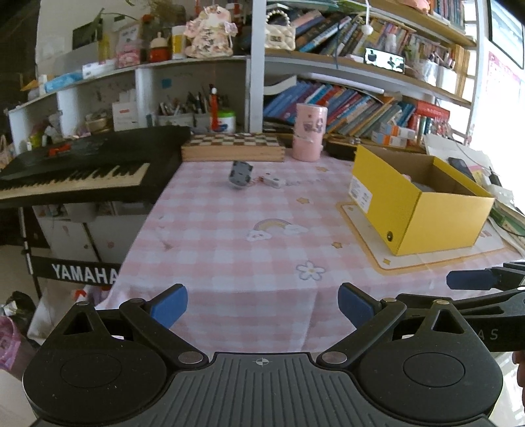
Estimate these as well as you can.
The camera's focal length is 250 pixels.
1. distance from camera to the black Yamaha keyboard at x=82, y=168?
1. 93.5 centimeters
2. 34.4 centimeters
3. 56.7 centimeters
3
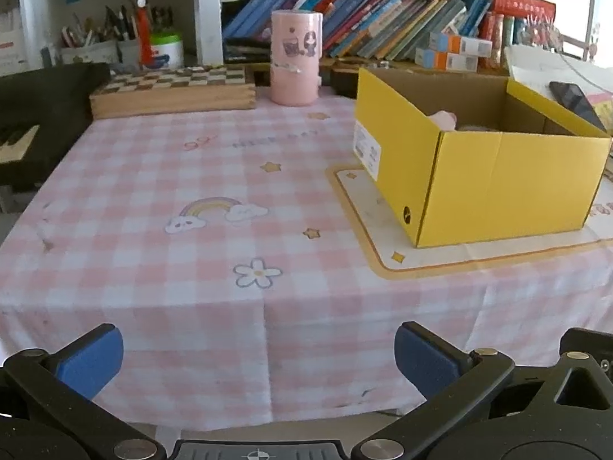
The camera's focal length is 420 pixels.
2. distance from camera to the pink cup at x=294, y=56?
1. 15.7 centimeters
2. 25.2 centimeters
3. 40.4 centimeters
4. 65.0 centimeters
4
